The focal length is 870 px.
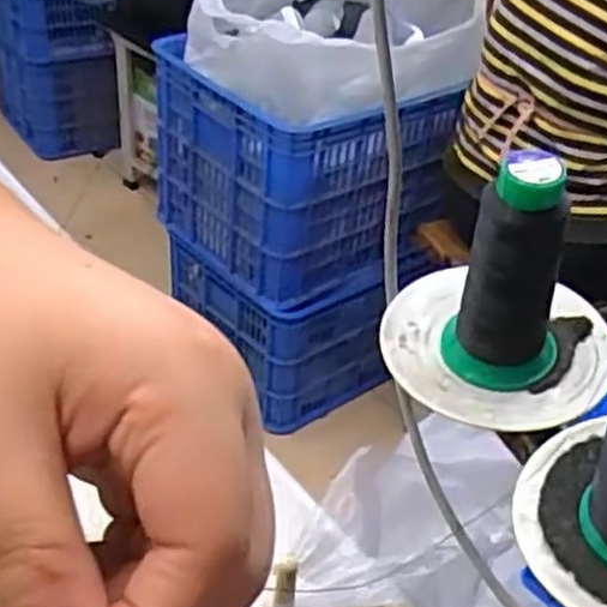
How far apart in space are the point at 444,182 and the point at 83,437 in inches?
59.82

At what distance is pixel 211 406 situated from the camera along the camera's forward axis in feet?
0.598

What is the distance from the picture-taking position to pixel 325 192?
4.819 ft

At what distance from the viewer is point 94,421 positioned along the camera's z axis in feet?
0.596

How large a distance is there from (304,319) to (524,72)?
615 millimetres

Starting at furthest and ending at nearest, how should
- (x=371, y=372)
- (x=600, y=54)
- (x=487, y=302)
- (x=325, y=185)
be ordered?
(x=371, y=372)
(x=325, y=185)
(x=600, y=54)
(x=487, y=302)

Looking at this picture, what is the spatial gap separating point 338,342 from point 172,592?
1519mm

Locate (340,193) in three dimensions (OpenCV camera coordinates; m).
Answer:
(0.063, -0.187, 1.490)

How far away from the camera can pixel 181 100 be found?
153.5 centimetres

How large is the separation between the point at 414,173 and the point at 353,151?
0.214 m

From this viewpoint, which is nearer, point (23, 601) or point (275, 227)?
point (23, 601)

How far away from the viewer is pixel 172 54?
150.1cm

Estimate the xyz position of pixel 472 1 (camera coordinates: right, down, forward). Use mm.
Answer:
(329, -587, 1697)

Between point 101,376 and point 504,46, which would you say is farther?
point 504,46

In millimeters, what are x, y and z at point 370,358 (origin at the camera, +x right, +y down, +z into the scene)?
(132, 108, 1709)

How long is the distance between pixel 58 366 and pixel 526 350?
12.27 inches

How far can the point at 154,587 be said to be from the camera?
0.562ft

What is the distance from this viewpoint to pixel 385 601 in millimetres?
587

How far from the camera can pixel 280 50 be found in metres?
1.315

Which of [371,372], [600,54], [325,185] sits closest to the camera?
[600,54]

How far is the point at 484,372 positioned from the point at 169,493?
30.6cm

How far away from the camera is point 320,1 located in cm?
159.4

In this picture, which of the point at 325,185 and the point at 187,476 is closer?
the point at 187,476
